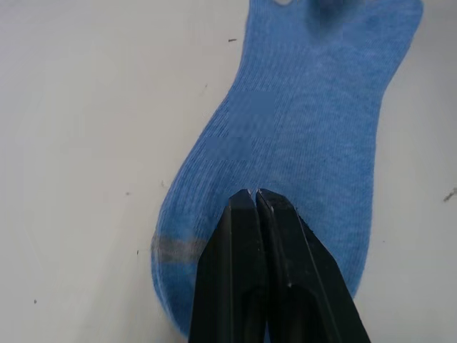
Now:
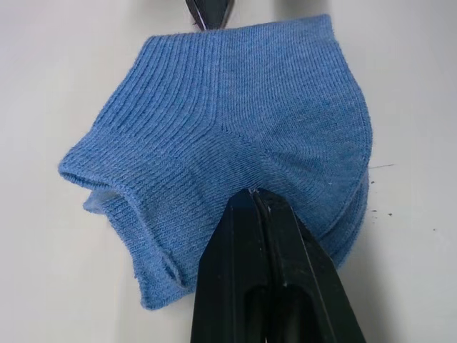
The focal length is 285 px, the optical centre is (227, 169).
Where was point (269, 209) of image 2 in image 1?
on the gripper
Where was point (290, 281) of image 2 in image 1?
on the gripper
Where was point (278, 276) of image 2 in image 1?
on the gripper
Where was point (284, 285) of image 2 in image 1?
on the gripper
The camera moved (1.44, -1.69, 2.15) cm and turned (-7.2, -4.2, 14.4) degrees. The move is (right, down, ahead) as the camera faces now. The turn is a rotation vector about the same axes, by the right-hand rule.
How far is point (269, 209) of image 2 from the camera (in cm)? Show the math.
Match in image 1: it moves with the camera, so can't triangulate
Estimated depth: about 8.1 cm
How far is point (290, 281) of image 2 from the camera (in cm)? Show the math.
Match in image 1: it moves with the camera, so can't triangulate
Estimated depth: about 5.7 cm
